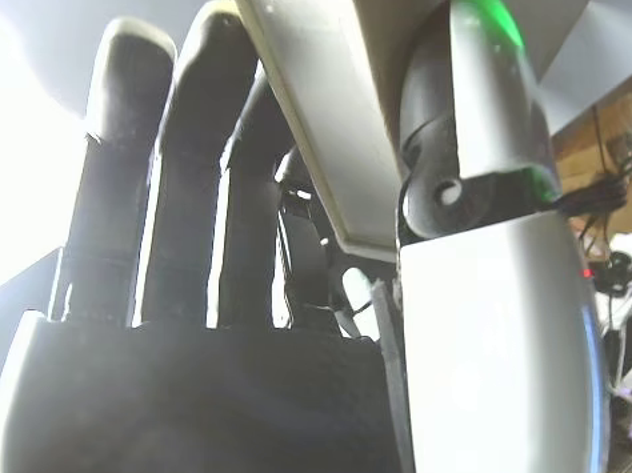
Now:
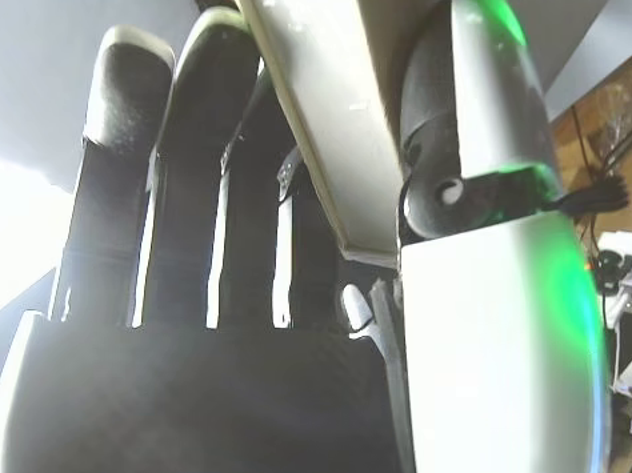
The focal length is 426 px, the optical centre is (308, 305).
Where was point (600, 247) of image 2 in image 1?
[612, 248]
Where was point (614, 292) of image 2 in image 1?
[621, 294]
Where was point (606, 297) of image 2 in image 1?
[613, 299]
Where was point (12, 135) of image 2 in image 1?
[75, 82]
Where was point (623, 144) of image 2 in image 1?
out of view
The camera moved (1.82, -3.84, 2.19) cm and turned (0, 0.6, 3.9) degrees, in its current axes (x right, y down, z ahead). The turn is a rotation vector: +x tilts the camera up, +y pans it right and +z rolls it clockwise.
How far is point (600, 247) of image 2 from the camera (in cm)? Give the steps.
Same point in image 1: (612, 248)
Lens distortion: too large to triangulate
Depth ≈ 72.9 cm
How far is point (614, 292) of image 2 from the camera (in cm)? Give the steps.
Same point in image 1: (621, 294)
Lens distortion: too large to triangulate
Depth ≈ 76.5 cm
